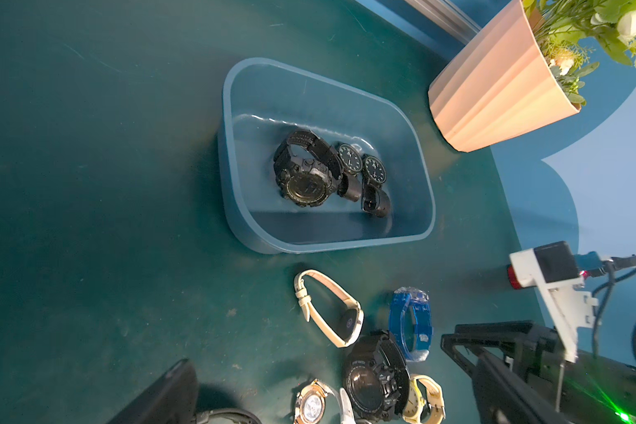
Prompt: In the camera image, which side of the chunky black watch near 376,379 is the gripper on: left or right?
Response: left

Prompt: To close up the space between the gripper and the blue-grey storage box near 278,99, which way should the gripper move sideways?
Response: left

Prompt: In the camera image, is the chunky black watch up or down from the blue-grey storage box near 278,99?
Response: down

